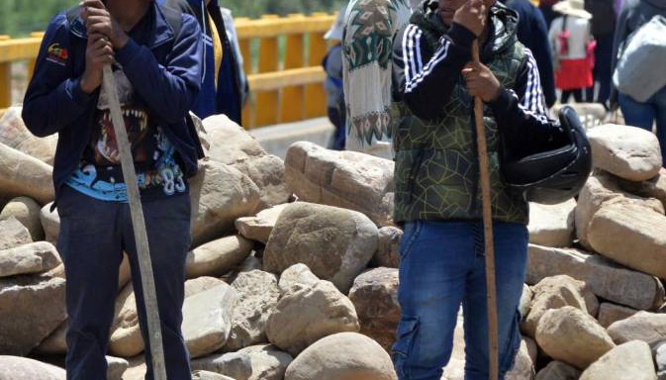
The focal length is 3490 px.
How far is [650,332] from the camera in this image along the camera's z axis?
14.7 m

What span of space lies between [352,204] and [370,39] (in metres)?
2.63

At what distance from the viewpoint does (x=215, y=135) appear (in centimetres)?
1654

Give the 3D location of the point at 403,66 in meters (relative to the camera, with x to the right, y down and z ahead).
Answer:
(0.23, -0.40, 11.28)

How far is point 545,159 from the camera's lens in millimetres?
11098

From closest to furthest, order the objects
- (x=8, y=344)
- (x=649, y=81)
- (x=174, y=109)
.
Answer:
(x=174, y=109) < (x=8, y=344) < (x=649, y=81)

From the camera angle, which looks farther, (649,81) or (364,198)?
(649,81)

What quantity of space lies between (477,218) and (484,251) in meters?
0.12

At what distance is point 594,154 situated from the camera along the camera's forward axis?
16493mm

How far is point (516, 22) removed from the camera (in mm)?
11618

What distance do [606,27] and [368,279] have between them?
17.2 meters

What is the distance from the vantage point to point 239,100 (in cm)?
1626

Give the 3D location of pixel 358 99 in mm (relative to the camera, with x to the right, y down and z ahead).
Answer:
(101, -356, 13749)

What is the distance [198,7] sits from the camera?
14.6 metres

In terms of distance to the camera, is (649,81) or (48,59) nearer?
(48,59)

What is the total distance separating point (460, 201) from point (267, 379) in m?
2.89

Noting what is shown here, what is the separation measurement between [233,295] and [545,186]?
3.81 meters

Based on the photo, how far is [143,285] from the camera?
11.1 m

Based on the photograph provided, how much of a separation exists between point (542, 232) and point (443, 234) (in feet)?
16.1

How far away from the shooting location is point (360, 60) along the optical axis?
13544 millimetres

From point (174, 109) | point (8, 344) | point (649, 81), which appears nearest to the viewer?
point (174, 109)

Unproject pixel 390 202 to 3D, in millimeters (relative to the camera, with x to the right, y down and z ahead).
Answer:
(263, 57, 15988)
